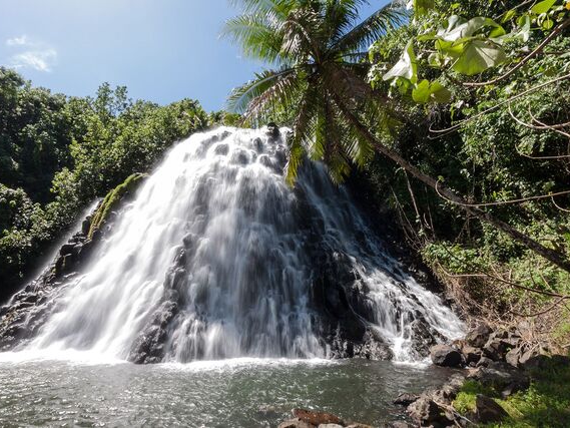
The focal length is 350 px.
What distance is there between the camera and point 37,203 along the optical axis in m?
22.2

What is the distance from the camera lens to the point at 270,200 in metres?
16.5

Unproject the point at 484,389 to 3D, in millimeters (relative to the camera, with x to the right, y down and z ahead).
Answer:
(3540, 3119, 6277)

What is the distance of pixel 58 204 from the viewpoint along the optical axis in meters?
22.1

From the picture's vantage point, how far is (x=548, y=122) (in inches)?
438

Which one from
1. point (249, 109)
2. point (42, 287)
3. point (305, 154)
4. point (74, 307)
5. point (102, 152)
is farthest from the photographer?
point (102, 152)

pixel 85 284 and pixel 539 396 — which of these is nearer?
pixel 539 396

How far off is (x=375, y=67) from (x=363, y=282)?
33.8ft

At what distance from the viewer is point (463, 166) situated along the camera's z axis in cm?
1470

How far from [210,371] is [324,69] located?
26.1 ft

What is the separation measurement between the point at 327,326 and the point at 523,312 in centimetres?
540

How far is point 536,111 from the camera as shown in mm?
10422

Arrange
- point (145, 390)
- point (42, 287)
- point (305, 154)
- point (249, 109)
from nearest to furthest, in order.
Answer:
point (145, 390) < point (249, 109) < point (42, 287) < point (305, 154)

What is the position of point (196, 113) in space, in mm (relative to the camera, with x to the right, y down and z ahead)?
(-7525, -8530, 29280)

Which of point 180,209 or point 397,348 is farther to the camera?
point 180,209

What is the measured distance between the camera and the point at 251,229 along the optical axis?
15.1m

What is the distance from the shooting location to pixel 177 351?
393 inches

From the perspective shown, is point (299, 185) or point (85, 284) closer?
point (85, 284)

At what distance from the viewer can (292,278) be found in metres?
13.3

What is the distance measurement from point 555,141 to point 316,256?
29.3 feet

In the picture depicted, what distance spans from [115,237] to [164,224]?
2843mm

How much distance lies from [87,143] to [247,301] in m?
21.4

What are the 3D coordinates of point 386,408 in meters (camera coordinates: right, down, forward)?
(1.86, 3.58, 6.44)
